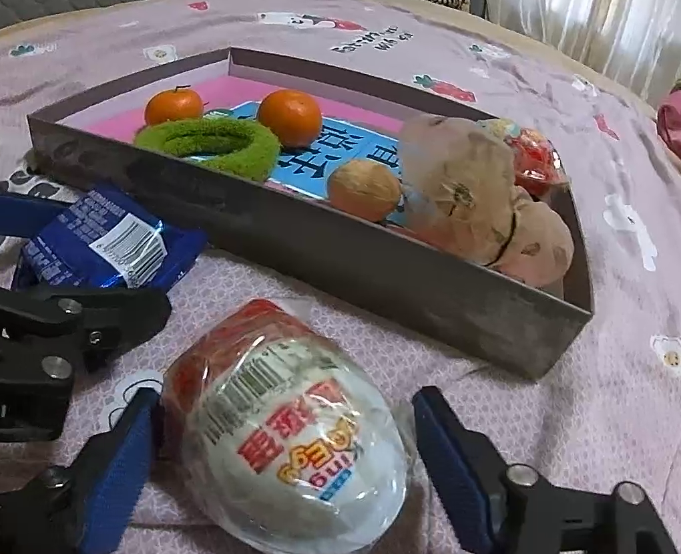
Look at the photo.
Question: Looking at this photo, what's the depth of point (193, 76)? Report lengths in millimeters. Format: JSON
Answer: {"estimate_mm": 313}

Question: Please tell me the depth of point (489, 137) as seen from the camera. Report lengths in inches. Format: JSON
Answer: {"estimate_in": 5.1}

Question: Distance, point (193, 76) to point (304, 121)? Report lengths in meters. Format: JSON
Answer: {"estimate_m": 0.162}

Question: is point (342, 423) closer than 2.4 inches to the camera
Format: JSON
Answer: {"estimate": false}

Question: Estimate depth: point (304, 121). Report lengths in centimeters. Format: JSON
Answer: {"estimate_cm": 22.6}

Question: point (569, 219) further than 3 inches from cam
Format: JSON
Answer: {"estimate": true}

